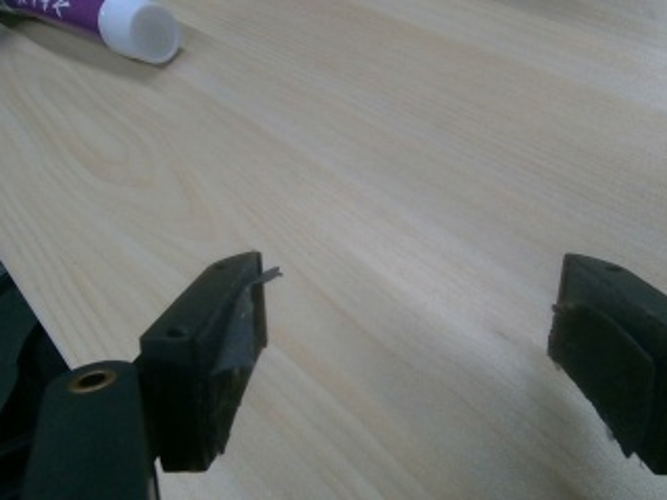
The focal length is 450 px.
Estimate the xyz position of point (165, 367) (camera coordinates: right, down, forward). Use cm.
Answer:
(-2.4, 1.7, 6.8)

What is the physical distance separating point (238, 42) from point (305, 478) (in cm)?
19.8

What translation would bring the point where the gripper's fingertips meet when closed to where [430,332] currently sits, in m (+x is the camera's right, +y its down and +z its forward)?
(0.011, 0.018, 0.021)

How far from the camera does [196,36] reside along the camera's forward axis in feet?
0.785

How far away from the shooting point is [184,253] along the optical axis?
0.171m

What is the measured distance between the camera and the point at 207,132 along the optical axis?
201 mm

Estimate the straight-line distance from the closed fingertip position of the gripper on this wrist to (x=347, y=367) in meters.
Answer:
0.039

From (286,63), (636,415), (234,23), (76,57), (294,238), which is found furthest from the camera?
(76,57)

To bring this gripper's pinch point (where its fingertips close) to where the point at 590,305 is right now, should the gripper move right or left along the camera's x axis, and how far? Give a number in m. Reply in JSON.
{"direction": "right", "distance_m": 0.031}

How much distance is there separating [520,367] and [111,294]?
0.142 m

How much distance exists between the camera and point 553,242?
0.134 m

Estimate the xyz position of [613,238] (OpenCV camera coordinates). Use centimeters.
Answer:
(8.4, -0.3, 12.9)

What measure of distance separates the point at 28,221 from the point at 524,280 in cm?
20.2

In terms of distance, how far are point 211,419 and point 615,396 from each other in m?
0.068

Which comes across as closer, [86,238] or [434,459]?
[434,459]

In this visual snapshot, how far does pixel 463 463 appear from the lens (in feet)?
0.373

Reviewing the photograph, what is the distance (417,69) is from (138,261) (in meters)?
0.134

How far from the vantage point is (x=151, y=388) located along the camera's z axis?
0.228ft

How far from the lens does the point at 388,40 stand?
0.650 feet

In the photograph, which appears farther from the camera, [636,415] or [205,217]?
[205,217]

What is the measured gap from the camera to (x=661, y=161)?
137mm

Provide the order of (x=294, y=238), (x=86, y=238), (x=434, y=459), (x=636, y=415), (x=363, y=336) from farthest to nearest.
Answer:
(x=86, y=238)
(x=294, y=238)
(x=363, y=336)
(x=434, y=459)
(x=636, y=415)

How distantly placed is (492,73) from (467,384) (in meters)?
0.121

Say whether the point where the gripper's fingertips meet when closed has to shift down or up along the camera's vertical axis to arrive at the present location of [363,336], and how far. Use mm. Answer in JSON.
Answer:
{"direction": "down", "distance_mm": 20}

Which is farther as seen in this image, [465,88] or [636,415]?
[465,88]

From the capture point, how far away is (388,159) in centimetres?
16.6

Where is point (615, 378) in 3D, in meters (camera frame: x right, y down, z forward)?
(0.049, 0.022, 0.074)
